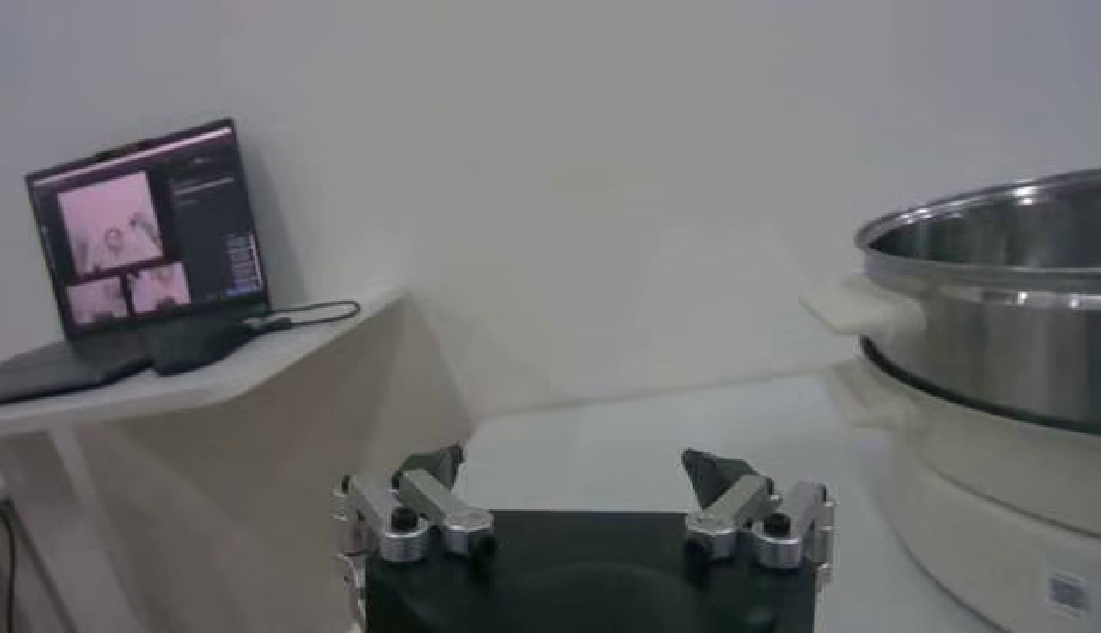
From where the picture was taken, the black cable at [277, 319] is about 62.1cm away.
